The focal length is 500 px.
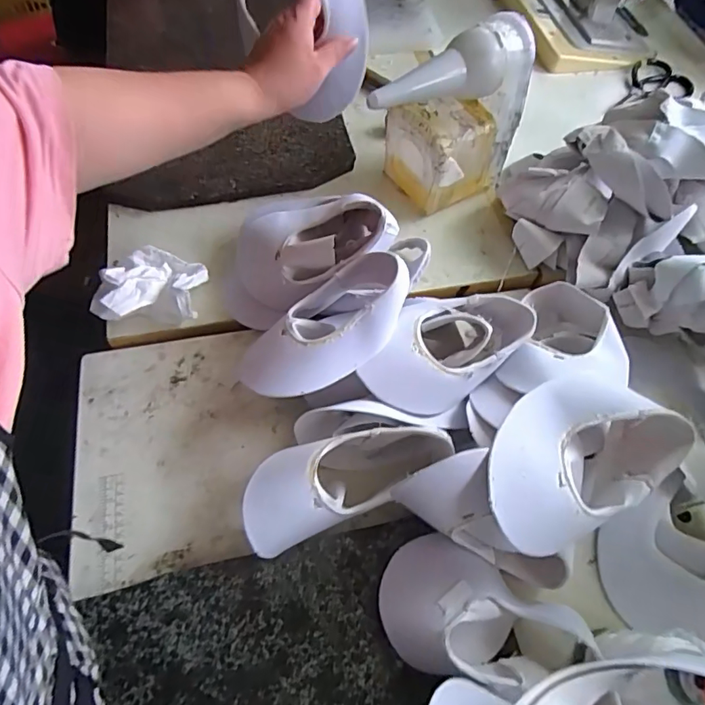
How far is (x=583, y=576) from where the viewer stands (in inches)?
19.24

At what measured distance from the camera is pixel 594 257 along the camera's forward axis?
0.598 metres

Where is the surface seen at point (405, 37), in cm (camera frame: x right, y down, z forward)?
(8.9, -53.5, 83.5)

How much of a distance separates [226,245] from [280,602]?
406 mm

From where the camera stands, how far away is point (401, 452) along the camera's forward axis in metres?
0.522

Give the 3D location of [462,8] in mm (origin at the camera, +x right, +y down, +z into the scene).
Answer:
(209, -657, 944)

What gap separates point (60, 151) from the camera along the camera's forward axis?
0.364m

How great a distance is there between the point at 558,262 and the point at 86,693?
62.8 cm

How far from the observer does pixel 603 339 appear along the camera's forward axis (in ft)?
1.752

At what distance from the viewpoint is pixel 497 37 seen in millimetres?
532

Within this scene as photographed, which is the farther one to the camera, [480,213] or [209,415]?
[480,213]

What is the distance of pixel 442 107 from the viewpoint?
1.951ft

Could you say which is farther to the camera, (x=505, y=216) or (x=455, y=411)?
(x=505, y=216)

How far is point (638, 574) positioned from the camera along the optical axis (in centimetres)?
49.2

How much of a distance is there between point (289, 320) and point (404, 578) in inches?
10.09

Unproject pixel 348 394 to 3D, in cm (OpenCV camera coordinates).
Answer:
(-0.5, 4.1, 49.4)

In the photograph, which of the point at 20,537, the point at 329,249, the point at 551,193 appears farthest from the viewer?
the point at 551,193

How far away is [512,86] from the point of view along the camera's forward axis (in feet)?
1.838

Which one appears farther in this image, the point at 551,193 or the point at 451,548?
the point at 551,193

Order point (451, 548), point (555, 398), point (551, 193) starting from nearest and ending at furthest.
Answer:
point (555, 398)
point (451, 548)
point (551, 193)

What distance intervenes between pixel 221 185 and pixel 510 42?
1.244 ft

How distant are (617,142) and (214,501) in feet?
1.956

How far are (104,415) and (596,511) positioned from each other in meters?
0.473
